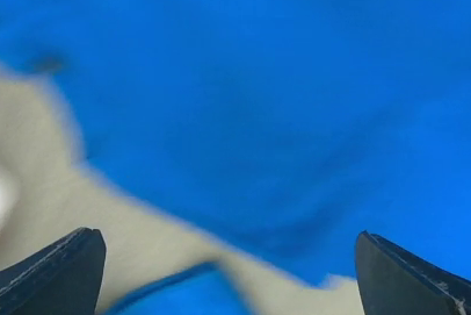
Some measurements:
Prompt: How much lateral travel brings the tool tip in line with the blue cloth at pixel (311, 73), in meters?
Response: It comes to 0.046 m to the right.

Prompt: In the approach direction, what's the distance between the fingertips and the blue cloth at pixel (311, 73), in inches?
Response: 5.1 in ahead.

